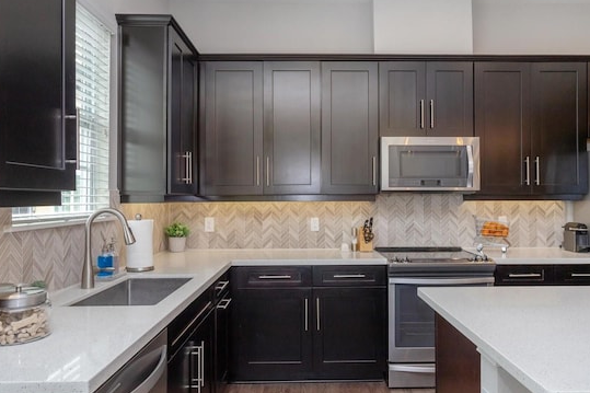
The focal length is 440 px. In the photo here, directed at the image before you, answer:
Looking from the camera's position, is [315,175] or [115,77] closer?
[115,77]

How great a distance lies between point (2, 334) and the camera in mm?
1276

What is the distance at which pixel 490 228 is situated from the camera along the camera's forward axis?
3.59 meters

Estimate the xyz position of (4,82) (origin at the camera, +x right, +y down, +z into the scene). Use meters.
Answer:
(-0.74, -0.29, 1.17)

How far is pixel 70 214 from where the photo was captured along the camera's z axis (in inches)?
89.4

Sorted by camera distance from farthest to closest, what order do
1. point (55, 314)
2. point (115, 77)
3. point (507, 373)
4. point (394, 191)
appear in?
point (394, 191) > point (115, 77) > point (55, 314) > point (507, 373)

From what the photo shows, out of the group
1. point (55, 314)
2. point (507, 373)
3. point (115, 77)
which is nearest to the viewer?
point (507, 373)

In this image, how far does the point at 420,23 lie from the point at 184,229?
8.34ft

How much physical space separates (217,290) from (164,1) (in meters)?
2.51

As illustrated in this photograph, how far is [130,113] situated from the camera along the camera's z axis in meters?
2.76

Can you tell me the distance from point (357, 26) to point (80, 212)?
8.82ft

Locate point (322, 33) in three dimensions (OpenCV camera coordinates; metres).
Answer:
(0.24, -1.41, 3.81)

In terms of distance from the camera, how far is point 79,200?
7.82 ft

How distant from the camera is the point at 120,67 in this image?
275cm

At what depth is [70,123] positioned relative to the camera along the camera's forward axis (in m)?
1.49

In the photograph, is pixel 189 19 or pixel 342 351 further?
pixel 189 19

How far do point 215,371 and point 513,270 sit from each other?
2139 millimetres

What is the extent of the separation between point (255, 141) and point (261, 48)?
3.05ft

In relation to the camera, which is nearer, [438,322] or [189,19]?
[438,322]

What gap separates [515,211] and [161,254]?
116 inches

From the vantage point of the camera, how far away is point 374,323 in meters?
3.09

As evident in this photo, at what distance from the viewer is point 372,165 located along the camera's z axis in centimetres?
337

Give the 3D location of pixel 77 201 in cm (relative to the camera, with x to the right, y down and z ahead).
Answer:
(-113, 3, 235)
